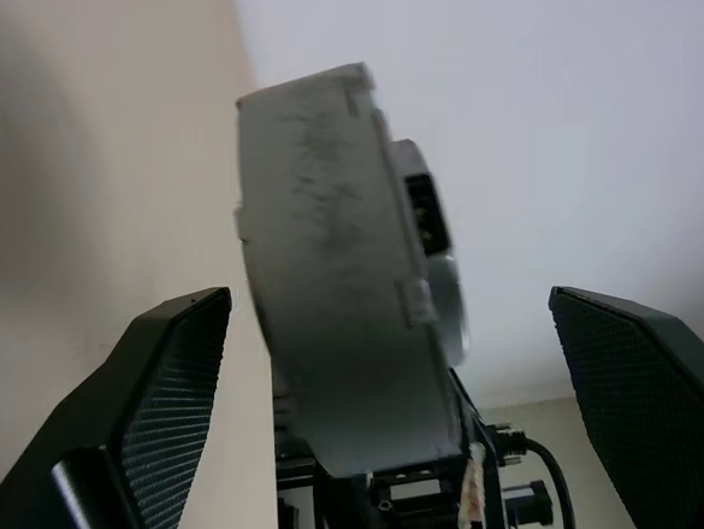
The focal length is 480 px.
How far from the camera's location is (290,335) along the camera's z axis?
79mm

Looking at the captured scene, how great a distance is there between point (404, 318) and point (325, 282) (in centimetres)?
1.4

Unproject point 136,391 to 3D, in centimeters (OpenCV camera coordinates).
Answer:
(-2.8, 1.7, 6.2)

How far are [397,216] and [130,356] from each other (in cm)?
4.7

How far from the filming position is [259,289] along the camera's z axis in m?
0.079

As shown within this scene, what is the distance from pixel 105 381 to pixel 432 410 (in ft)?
0.175

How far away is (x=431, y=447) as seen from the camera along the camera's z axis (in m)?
0.089

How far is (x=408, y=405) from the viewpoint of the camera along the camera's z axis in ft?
0.276

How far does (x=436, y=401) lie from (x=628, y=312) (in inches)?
1.38

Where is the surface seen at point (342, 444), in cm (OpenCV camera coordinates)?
(-0.2, 3.4, 8.8)

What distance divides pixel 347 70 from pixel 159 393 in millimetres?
71

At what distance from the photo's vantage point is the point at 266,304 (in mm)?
79

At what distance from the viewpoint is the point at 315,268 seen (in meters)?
0.080

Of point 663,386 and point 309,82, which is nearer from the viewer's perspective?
point 663,386

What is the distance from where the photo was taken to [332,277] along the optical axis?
0.079m

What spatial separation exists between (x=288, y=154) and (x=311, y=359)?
0.123 ft

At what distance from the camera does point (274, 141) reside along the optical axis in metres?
0.090

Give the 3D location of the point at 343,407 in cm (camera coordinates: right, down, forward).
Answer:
(-0.1, 2.5, 8.4)

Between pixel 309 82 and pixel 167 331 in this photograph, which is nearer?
pixel 167 331

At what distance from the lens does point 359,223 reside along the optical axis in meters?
0.081
